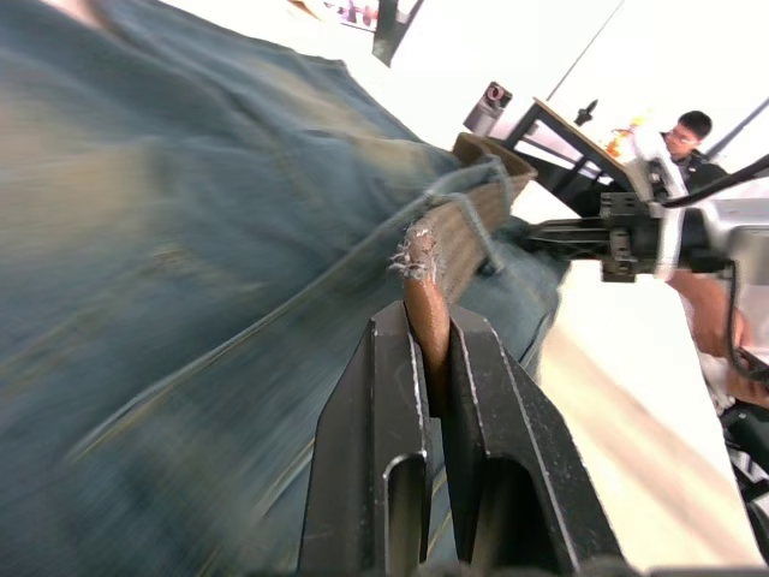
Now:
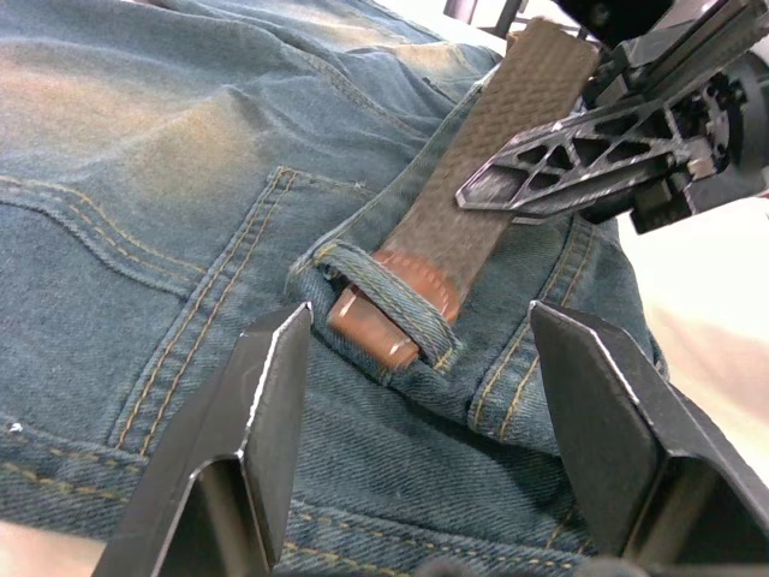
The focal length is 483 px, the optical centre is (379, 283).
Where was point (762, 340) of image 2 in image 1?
[690, 494]
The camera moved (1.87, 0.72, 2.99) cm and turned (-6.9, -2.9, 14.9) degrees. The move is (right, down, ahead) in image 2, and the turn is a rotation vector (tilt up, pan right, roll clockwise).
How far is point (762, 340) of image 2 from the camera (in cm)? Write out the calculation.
In image 1: (690, 494)
Lens distortion: too large to triangulate
Depth by eye ~ 21.7 cm
